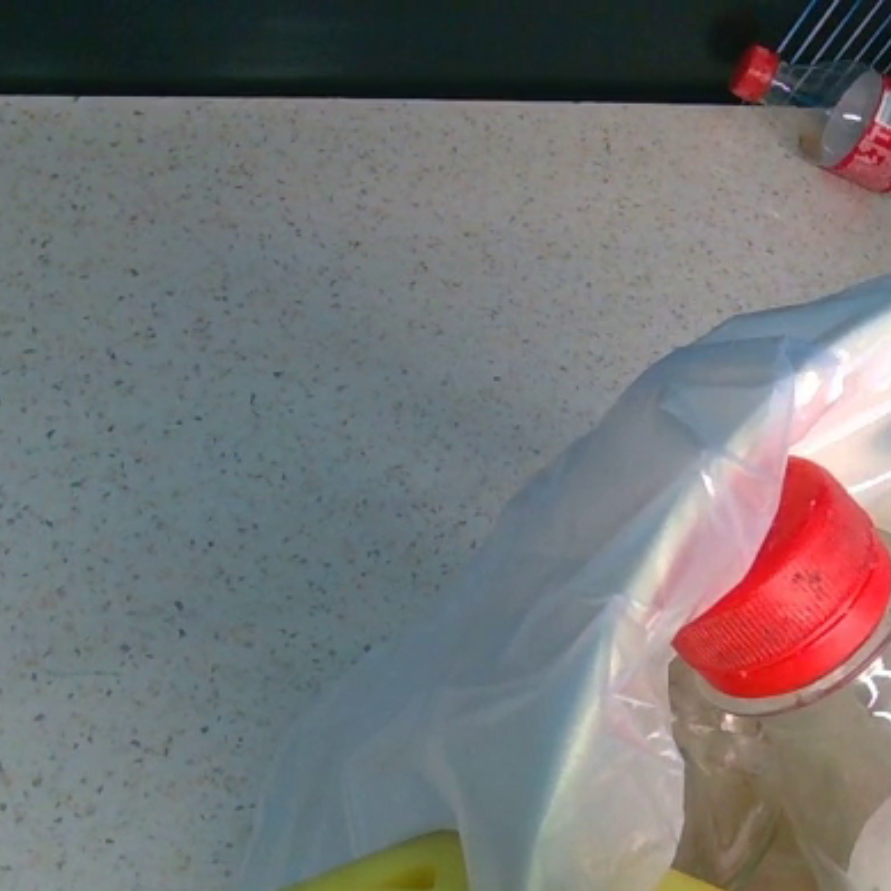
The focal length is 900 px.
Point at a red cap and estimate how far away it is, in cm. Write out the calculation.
Pixel: (814, 595)
Endpoints: (735, 695), (857, 505)
Size in pixels = √((857 − 735)² + (695 − 505)²) = 226 px
Actual size ≈ 2.7 cm
Depth = focal length × actual size ÷ size in pixels = 900 × 2.7 ÷ 226 = 10.8 cm
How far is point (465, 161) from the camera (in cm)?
50.2
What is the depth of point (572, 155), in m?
0.533
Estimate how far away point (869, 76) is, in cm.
56.5
